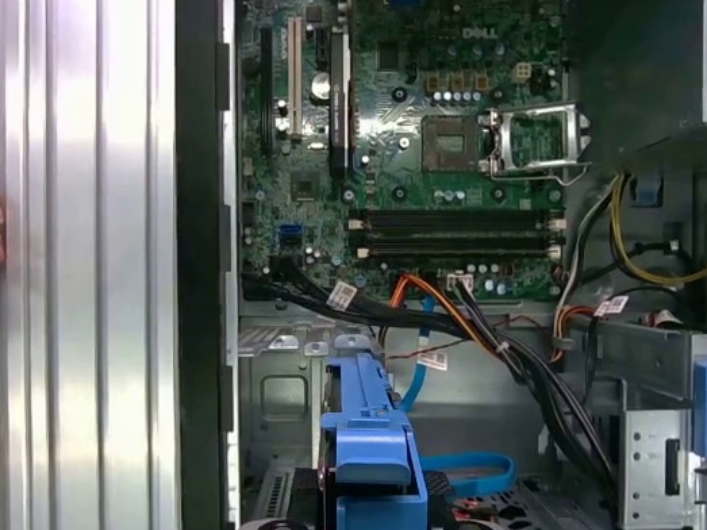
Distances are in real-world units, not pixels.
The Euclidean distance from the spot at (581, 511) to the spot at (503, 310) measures 15.4 cm.
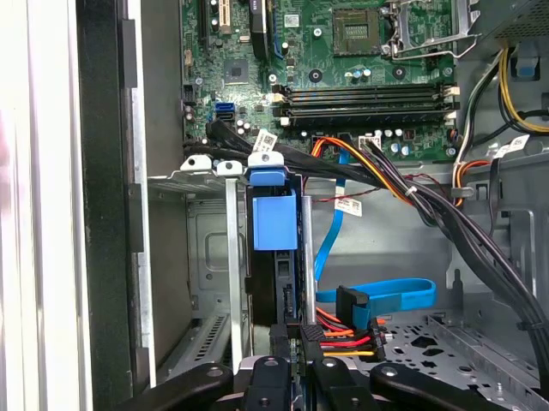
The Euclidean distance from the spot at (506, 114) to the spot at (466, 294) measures 16.0 cm.
